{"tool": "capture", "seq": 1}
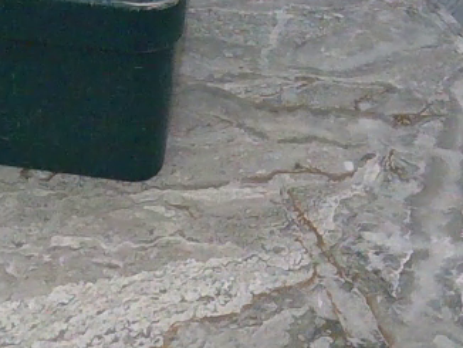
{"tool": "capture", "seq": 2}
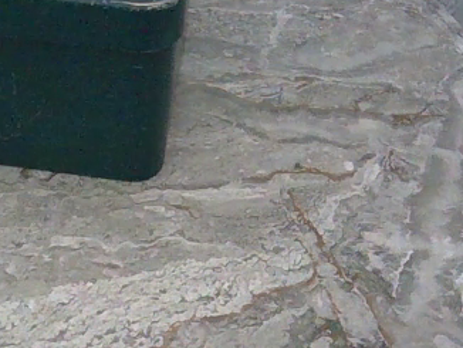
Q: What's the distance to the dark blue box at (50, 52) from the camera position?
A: Around 169 mm.
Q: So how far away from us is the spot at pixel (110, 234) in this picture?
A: I'd say 192 mm.
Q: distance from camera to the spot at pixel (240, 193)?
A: Somewhere near 217 mm.
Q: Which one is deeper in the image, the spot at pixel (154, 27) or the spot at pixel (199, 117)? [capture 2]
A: The spot at pixel (199, 117) is the more distant one.
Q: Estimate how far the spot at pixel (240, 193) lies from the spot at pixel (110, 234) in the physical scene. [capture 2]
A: Roughly 54 mm.
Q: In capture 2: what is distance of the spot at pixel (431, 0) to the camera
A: 348 mm from the camera.
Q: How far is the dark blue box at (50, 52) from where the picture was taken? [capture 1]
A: Approximately 169 mm.
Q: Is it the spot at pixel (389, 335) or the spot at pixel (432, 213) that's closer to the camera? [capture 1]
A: The spot at pixel (389, 335), by the look of it.
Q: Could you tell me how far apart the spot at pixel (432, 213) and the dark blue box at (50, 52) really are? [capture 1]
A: About 153 mm, straight-line.
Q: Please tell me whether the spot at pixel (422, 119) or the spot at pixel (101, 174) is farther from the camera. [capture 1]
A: The spot at pixel (422, 119) is the more distant one.
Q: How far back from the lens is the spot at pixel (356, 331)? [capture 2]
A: Estimated at 182 mm.
